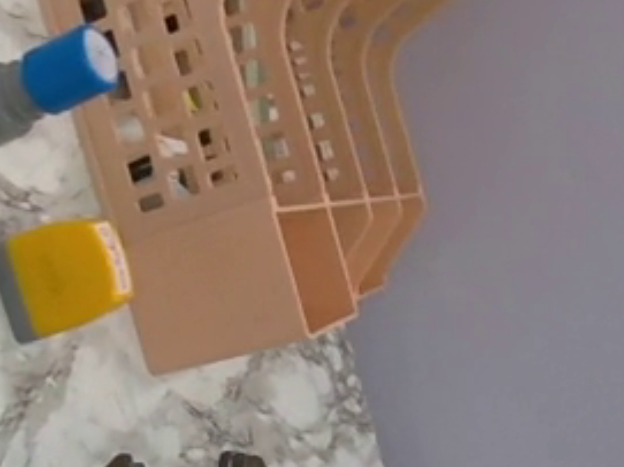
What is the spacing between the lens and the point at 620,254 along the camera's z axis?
2.319 feet

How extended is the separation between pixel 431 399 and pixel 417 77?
0.856ft

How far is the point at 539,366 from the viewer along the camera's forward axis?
729 millimetres

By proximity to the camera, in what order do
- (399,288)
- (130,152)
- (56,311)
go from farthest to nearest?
(399,288) → (130,152) → (56,311)

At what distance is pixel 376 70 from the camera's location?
699 mm

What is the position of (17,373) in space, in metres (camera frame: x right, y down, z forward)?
(-0.120, 0.057, 0.355)

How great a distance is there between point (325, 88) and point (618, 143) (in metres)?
0.251

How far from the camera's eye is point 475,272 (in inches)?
29.17

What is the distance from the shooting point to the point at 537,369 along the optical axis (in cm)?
73.0

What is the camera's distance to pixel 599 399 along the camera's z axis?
0.716m

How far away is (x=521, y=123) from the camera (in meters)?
0.724

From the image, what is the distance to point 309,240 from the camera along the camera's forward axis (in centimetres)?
49.6

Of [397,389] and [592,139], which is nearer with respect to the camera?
[592,139]

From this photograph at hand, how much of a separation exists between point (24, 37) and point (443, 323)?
17.06 inches

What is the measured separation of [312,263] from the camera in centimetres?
50.0

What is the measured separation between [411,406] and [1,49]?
475mm

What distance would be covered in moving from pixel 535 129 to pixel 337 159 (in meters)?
0.213

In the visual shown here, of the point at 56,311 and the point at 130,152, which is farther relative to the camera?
the point at 130,152

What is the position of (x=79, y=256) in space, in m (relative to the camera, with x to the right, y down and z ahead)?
(-0.091, 0.009, 0.348)

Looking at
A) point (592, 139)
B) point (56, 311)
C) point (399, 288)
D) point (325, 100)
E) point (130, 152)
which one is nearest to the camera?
point (56, 311)

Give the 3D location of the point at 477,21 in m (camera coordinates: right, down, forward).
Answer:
(0.124, -0.158, 0.730)

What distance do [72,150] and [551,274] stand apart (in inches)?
16.46

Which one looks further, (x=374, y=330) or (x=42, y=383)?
(x=374, y=330)
